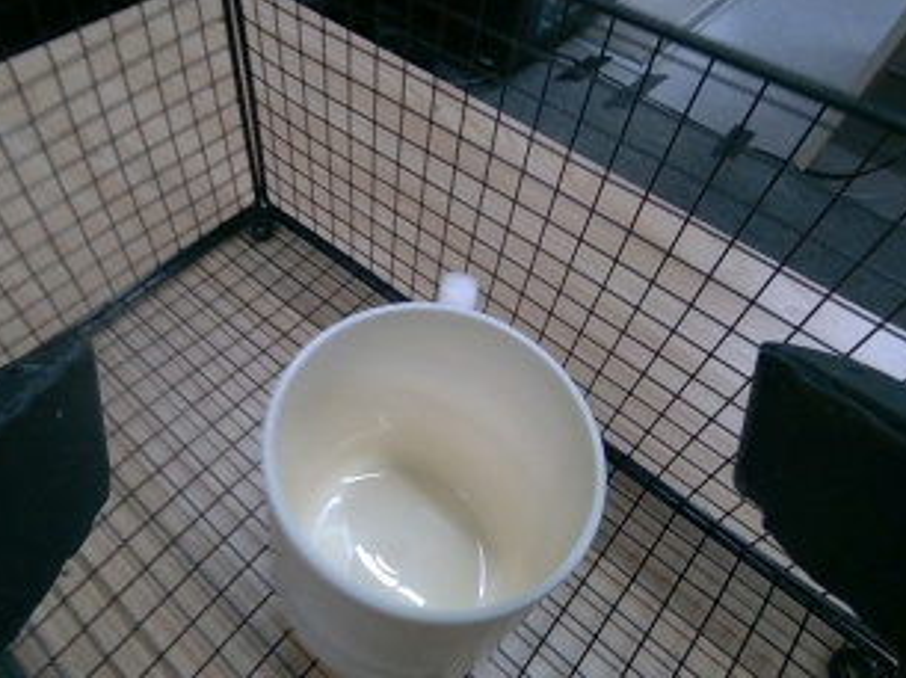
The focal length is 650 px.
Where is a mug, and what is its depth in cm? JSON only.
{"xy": [436, 472], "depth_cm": 23.2}
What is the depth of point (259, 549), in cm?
23.5
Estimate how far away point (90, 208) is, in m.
0.343
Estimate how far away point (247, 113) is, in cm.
29.8
